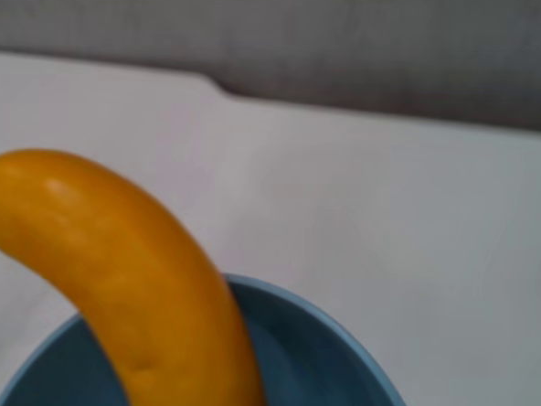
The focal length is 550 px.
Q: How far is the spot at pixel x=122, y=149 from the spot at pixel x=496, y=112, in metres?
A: 0.30 metres.
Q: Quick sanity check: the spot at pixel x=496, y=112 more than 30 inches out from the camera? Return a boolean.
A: False
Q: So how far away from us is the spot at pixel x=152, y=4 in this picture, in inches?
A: 18 inches.
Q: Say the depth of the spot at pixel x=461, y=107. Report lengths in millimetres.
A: 457 millimetres.
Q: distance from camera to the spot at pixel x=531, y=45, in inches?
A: 16 inches.
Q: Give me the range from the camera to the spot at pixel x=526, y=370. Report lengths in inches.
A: 11 inches.
